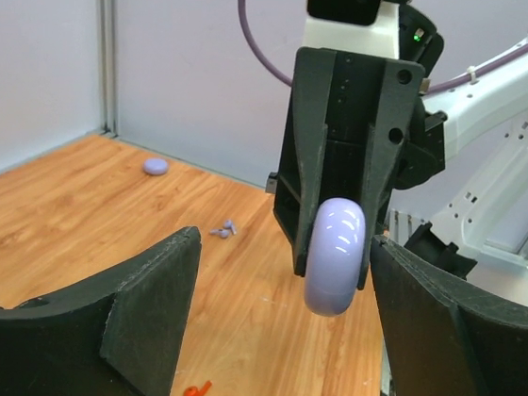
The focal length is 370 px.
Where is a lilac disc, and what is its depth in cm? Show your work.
Pixel: (336, 253)
Edges: (327, 316), (343, 198)
Size in the image = √((343 - 327)² + (316 - 198)²) = 119 px
True size ≈ 4.6 cm
Depth = focal length · true size / size in the image = 370 · 4.6 / 119 = 14.3 cm
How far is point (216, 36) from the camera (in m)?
0.778
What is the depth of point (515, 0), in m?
0.604
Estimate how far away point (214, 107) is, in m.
0.852
